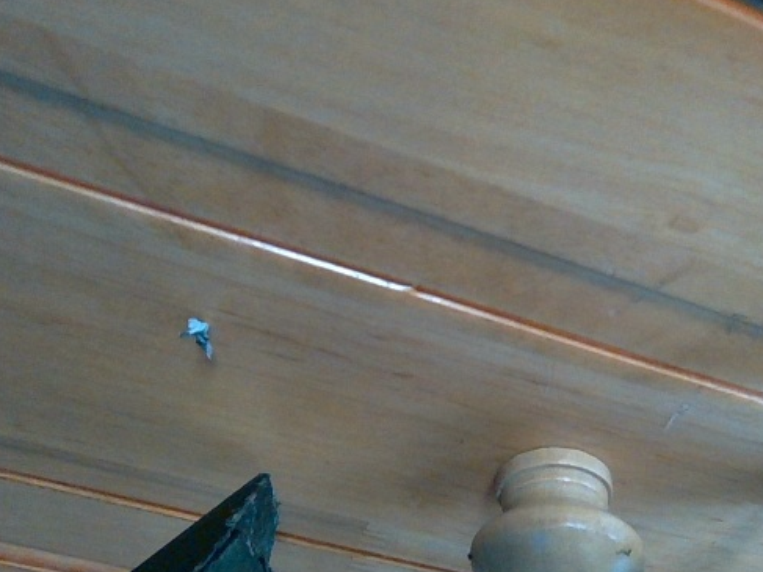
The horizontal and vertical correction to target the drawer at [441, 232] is 0.011 metres to the left and 0.046 metres up.
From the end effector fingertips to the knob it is 0.015 metres.
